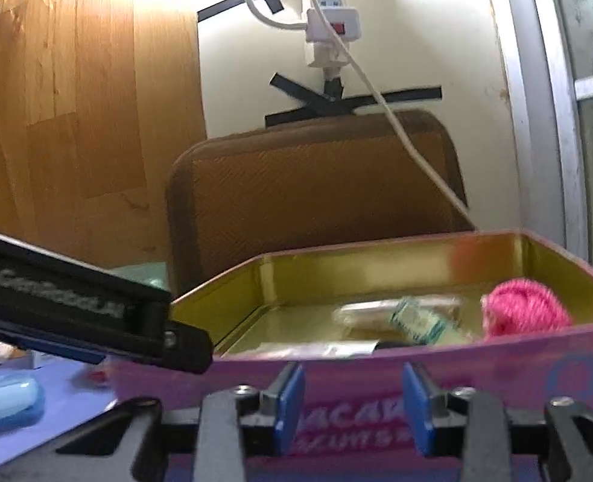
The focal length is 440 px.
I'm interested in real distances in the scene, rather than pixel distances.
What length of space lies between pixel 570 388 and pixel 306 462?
132 millimetres

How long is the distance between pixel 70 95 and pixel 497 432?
625mm

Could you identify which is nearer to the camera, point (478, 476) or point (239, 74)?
point (478, 476)

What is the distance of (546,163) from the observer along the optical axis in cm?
51.9

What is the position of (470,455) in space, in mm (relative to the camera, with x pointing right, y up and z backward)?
(29, -36, -65)

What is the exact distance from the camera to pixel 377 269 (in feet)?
1.600

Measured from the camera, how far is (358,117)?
1.752ft

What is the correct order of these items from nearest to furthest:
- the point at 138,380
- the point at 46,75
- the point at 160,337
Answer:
the point at 160,337 → the point at 138,380 → the point at 46,75

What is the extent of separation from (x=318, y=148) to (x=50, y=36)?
1.386ft

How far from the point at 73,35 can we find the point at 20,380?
458mm

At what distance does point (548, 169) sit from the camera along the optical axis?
0.519 metres

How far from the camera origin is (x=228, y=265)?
0.531 m

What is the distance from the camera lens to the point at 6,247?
0.354ft

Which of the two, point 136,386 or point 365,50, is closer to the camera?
point 136,386

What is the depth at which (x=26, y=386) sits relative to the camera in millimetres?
303

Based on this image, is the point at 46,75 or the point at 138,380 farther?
the point at 46,75

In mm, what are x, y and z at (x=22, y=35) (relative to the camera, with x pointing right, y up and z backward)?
(-411, 303, -520)

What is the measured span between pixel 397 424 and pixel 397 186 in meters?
0.380

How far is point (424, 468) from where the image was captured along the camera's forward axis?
0.621 ft

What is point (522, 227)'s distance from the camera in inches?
22.45

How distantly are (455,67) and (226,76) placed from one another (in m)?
0.301

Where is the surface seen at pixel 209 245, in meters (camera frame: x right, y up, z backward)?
(-0.104, -0.004, -0.531)

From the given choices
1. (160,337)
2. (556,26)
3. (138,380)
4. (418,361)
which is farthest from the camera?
(556,26)
